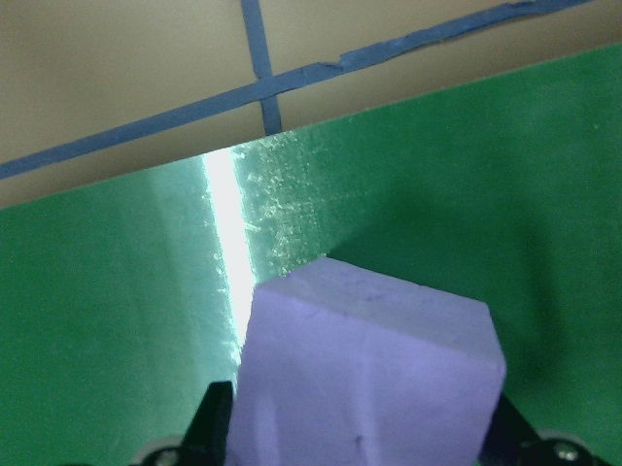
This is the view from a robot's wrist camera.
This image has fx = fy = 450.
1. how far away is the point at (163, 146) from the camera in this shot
The point at (163, 146) sits about 26.1 cm away.
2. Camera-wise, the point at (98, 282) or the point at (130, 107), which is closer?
Should be the point at (98, 282).
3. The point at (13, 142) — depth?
Close to 29.1 cm.
